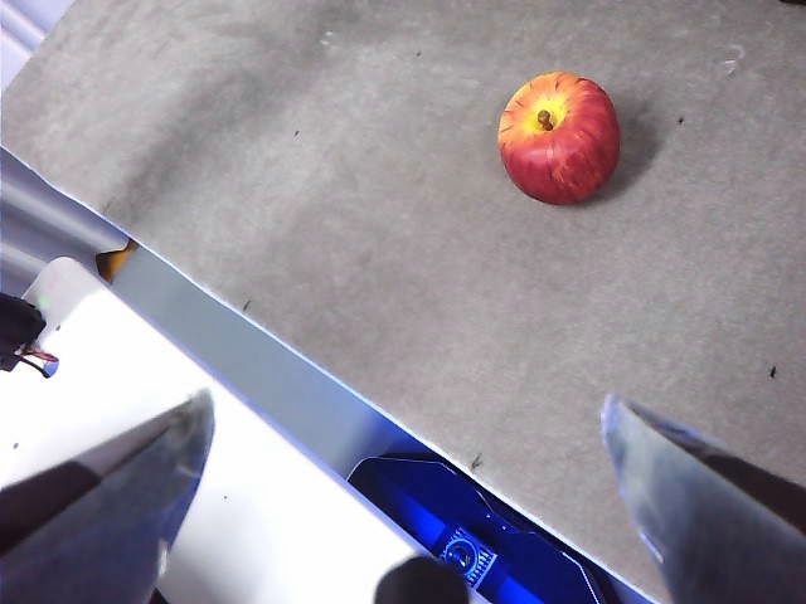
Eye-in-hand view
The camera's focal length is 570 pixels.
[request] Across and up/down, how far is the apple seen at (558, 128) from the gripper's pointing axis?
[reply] 8.3 cm right, then 4.6 cm up
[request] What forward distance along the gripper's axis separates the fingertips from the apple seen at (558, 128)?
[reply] about 21.9 cm
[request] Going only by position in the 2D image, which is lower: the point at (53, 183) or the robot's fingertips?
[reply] the robot's fingertips
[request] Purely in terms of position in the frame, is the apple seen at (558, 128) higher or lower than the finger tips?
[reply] higher
